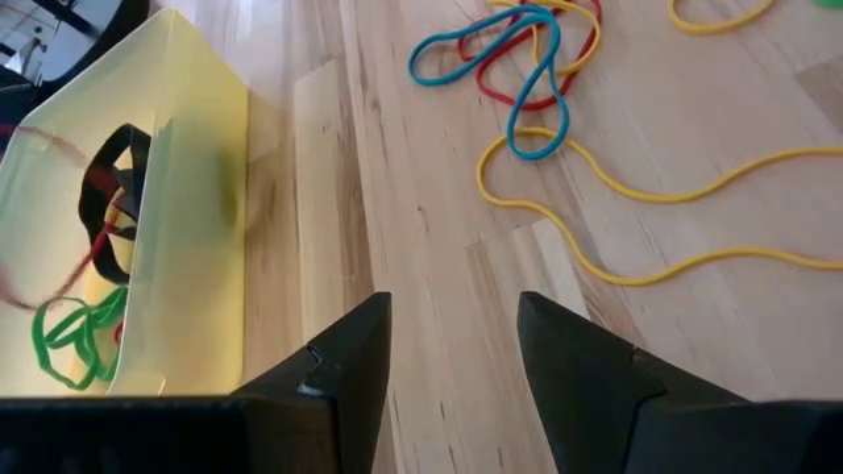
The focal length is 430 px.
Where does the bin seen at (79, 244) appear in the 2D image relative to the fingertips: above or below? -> above
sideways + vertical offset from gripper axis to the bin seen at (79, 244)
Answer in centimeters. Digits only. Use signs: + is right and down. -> (-27.5, 5.7)
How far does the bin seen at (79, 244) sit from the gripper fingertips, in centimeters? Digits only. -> 34.7
